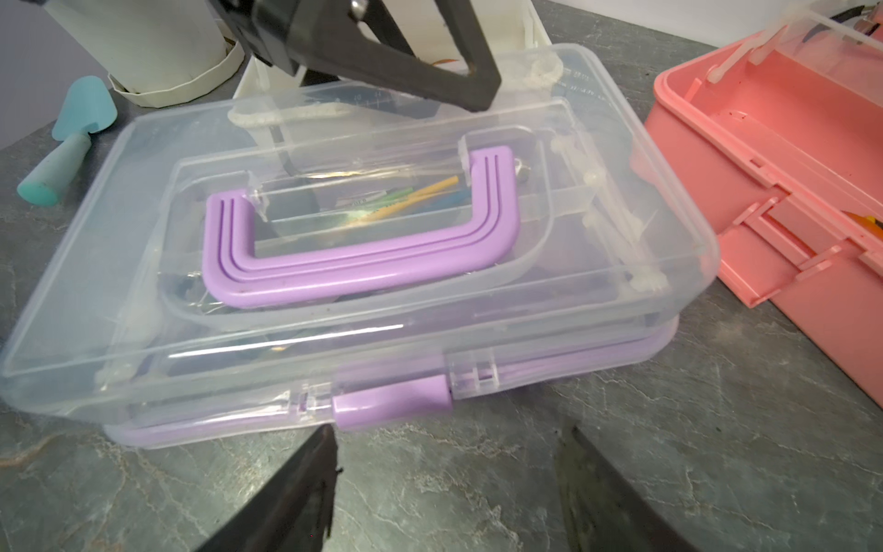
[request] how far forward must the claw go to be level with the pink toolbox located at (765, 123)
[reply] 27.0 centimetres.
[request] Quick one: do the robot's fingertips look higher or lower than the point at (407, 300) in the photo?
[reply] Lower.
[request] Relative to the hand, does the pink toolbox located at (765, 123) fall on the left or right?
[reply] Right.
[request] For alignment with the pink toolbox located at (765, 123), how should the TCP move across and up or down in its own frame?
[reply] 31.4 centimetres right / 7.3 centimetres up.
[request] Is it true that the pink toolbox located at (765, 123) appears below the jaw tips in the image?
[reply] No.
